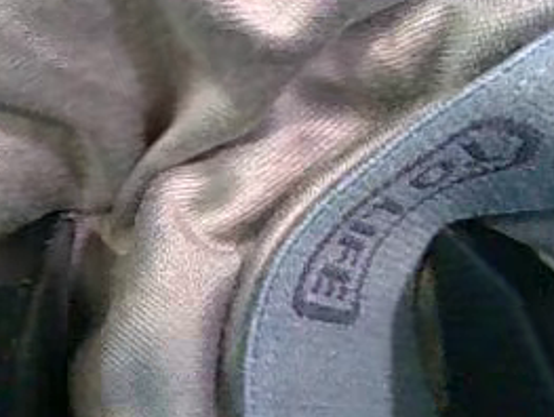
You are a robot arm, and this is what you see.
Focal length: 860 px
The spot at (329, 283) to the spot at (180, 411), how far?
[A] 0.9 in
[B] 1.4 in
A
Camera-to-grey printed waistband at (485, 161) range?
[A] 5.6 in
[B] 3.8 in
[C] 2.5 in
B
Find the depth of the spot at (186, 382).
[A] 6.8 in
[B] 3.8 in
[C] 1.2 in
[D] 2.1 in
B
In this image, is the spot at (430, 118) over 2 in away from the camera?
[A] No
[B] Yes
B
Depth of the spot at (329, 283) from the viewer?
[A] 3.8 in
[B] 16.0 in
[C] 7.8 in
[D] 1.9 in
A
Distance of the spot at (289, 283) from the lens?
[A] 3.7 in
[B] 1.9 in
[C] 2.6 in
A
